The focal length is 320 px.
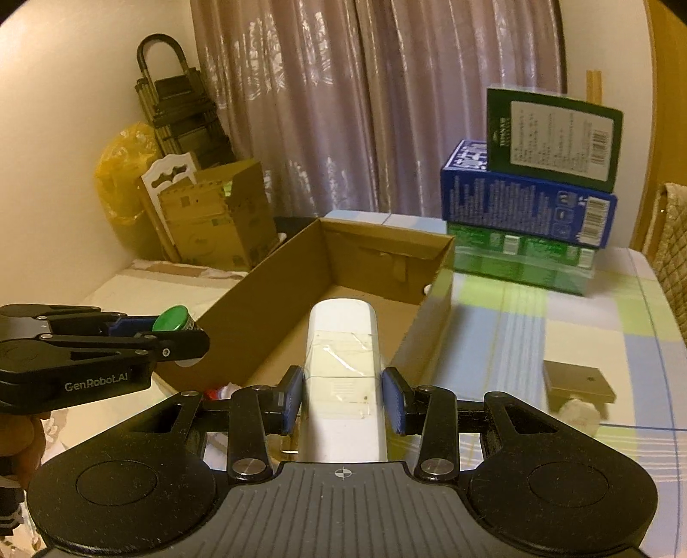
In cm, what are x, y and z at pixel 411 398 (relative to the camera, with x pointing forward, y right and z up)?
(10.0, 2.2, -3.3)

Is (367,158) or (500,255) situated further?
(367,158)

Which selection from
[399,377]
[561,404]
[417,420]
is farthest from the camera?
[561,404]

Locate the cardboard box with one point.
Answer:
[434,309]

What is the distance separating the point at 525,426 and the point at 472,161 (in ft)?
1.56

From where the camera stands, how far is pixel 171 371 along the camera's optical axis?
295 mm

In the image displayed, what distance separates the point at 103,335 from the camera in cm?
17.1

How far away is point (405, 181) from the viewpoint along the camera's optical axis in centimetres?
146.5

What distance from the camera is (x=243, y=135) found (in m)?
1.66

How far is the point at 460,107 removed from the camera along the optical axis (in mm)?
1147

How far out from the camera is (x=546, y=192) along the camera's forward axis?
1.220 ft

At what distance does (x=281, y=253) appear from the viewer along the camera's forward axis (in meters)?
0.43

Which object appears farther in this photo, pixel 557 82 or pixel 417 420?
pixel 557 82

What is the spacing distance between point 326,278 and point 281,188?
1.45 m

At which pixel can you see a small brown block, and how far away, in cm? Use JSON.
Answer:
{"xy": [578, 382], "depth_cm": 28.9}

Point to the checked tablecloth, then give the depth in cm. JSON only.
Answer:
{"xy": [537, 326], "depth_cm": 40.9}

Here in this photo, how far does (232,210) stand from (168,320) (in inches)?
39.66

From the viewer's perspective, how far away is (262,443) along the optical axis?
0.07m

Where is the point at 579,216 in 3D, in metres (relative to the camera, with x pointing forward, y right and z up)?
(0.364, 0.342, 0.117)

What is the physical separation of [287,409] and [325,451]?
0.109ft
